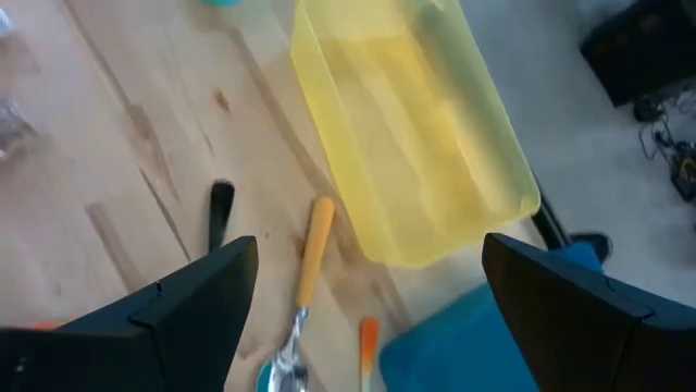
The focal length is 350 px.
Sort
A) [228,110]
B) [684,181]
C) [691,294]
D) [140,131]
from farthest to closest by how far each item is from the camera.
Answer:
[684,181] → [691,294] → [228,110] → [140,131]

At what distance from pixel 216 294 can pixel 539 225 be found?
0.443 metres

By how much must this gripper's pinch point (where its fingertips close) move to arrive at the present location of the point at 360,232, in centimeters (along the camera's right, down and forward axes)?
(0.2, 1.6, 20.9)

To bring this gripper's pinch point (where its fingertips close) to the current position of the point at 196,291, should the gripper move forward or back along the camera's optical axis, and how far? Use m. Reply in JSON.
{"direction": "back", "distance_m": 0.039}

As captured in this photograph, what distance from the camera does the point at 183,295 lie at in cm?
6.8

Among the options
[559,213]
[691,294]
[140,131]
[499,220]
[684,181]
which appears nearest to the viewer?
[140,131]

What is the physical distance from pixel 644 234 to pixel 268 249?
8.451ft

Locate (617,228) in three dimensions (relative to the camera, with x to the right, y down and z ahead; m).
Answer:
(1.546, 0.193, 1.995)

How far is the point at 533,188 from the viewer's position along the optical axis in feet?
1.183

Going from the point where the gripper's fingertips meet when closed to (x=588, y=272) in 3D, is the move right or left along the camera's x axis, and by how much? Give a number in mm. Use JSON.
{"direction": "right", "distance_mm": 46}

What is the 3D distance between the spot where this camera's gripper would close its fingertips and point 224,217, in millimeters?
208

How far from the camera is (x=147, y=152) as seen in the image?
0.912ft

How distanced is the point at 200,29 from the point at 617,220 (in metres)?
2.413

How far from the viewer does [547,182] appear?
1855mm

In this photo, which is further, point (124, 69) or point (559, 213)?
point (559, 213)

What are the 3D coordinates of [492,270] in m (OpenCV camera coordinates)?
(0.046, 0.024, 0.111)

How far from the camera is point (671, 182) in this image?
7.743ft

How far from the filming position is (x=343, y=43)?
0.385 meters

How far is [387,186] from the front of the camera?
0.362 meters

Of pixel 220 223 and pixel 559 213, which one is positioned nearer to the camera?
pixel 220 223

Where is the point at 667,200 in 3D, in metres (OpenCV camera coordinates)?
(2.097, 0.043, 2.282)

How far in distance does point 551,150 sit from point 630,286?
7.114 feet

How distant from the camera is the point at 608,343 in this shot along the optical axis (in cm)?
6.7

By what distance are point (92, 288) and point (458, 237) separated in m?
0.312

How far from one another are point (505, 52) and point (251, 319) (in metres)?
2.170

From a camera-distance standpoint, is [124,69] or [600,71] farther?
[600,71]

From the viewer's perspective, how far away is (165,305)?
0.210 ft
